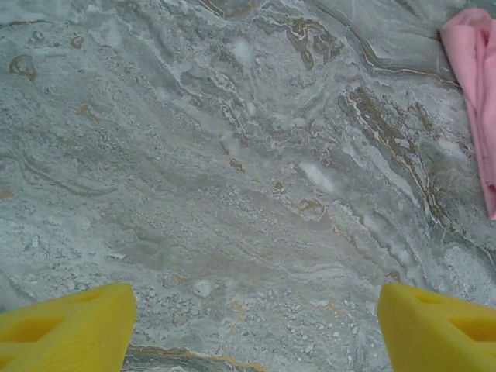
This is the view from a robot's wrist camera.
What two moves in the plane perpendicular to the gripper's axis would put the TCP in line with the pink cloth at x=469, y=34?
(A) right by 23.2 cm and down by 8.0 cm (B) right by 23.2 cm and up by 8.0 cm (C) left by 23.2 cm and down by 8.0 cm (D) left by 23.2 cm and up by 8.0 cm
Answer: (B) right by 23.2 cm and up by 8.0 cm
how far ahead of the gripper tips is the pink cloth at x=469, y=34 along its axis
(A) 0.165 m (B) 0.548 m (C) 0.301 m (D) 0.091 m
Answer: (C) 0.301 m
